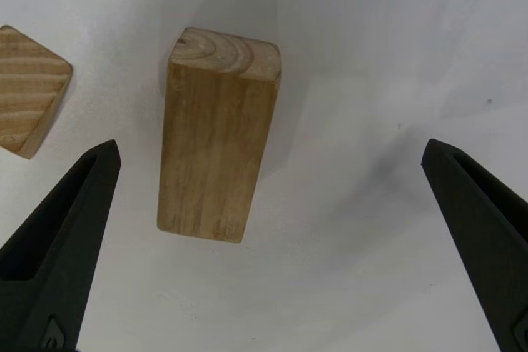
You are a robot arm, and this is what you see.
How wide should I open the fingers to get around the oblong block? In millimetres, please. Digits only. 29
Guess the length of the oblong block. In millimetres, please. Digits only. 65
What's the distance between the wedge at column 7, row 90 and the oblong block at column 216, row 139? In millimetres, please. Digits only. 72
How far into the scene is the wedge, counting from the camera? In millimetres, please. Digits only. 128
